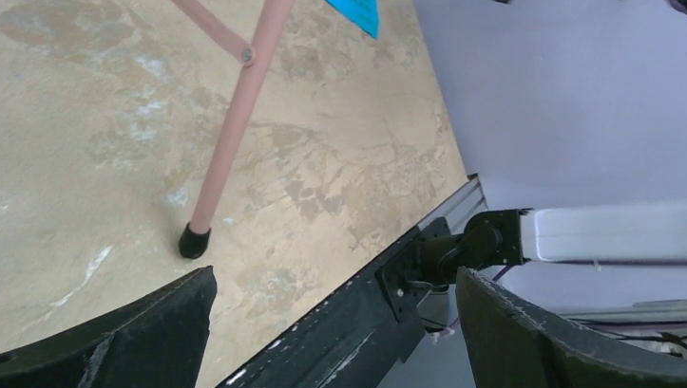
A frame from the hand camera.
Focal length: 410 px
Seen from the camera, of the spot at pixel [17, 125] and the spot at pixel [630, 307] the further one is the spot at pixel [630, 307].
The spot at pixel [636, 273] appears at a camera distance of 66 centimeters.
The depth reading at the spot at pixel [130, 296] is 27 centimeters.
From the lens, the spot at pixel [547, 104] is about 66 centimeters away.
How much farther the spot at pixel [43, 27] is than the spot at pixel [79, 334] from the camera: 18 centimeters.
